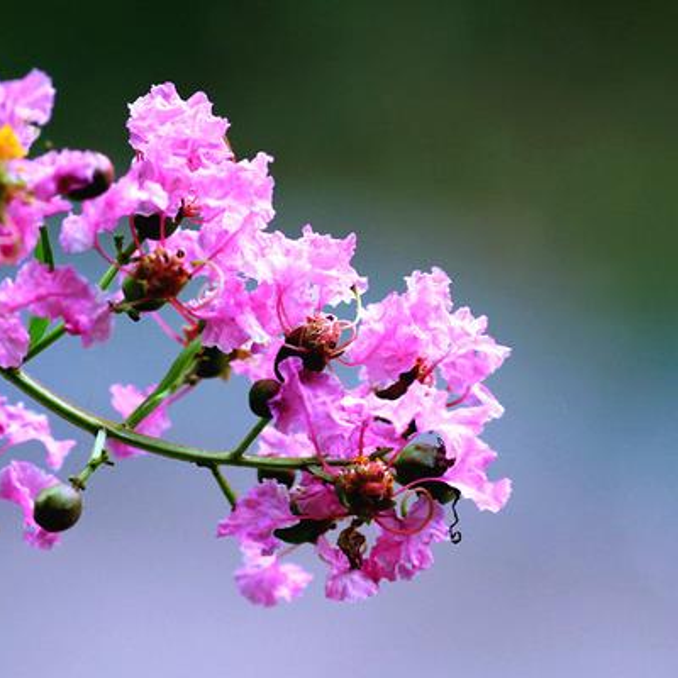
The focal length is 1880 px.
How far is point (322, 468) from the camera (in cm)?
27.7
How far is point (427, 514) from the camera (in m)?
0.277
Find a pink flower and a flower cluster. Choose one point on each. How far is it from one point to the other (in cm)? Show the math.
Pink flower: at (424, 336), depth ~ 27.7 cm
Flower cluster: at (180, 277), depth ~ 26.9 cm
Gap in the image plane ~ 3.7 cm
Depth gap = 27.7 - 26.9 = 0.8 cm
Total distance = sqrt(gap in the image plane**2 + depth gap**2) = sqrt(3.7**2 + 0.8**2) = 3.8 cm
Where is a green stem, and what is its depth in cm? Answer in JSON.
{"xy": [136, 438], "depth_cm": 28.0}
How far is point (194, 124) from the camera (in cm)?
27.6
